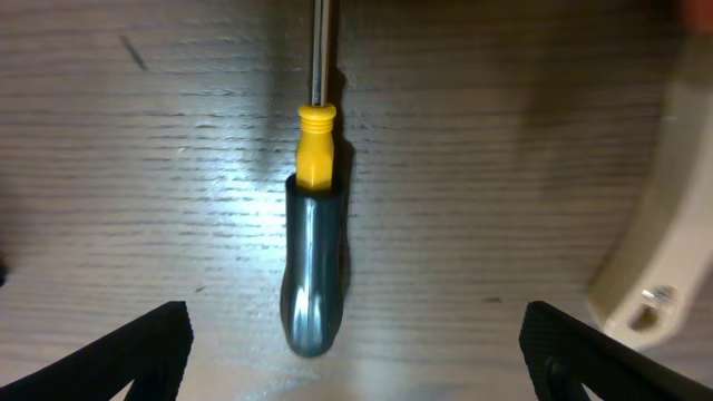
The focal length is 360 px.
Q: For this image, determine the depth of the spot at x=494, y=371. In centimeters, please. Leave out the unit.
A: 17.1
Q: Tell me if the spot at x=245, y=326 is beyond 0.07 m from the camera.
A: Yes.
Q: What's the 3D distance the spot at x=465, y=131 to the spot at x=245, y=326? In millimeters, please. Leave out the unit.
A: 123
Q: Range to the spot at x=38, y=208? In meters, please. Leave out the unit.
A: 0.130
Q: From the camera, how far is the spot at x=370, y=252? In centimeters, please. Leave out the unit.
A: 13.5
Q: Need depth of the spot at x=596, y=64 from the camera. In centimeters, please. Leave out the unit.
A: 9.8
